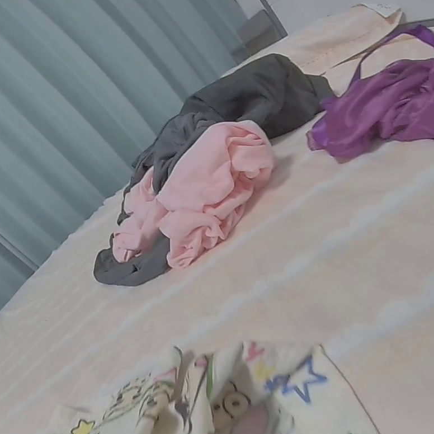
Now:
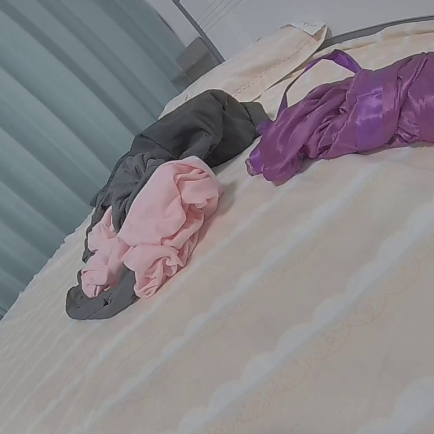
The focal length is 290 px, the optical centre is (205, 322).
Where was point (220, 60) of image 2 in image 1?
[284, 34]
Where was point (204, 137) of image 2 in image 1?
[262, 104]
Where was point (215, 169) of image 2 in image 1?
[271, 139]
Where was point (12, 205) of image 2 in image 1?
[55, 163]
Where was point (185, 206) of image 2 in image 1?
[234, 173]
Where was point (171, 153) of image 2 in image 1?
[224, 117]
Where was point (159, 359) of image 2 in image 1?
[185, 339]
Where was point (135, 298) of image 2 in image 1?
[167, 268]
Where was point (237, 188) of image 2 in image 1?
[294, 162]
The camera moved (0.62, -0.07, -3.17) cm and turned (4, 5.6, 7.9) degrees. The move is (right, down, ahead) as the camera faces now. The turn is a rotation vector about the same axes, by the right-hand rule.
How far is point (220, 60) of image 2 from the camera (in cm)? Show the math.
In image 1: (284, 34)
Lens distortion: too large to triangulate
Depth by eye ≈ 95.8 cm
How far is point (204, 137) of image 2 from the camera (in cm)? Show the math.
In image 1: (262, 104)
Lens distortion: too large to triangulate
Depth by eye ≈ 37.8 cm
